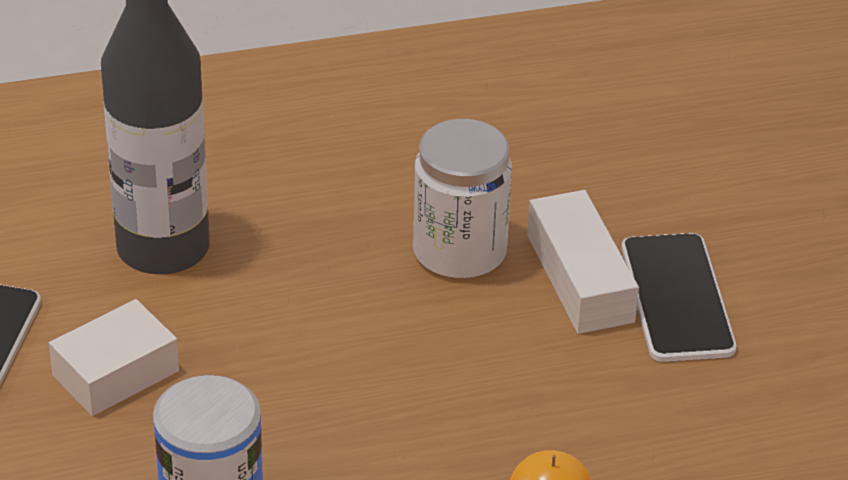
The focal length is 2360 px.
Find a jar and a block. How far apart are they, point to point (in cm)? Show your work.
Jar: at (462, 198), depth ≈ 183.7 cm
Block: at (582, 261), depth ≈ 186.1 cm
Difference across the image ≈ 10.7 cm
Depth difference = 186.1 - 183.7 = 2.4 cm
Distance = √(difference across the image² + depth difference²) = √(10.7² + 2.4²) = 11.0 cm
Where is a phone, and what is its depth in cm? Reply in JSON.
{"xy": [678, 297], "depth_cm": 187.8}
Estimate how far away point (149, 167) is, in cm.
182.2
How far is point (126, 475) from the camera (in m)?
1.732
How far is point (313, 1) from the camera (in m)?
3.250
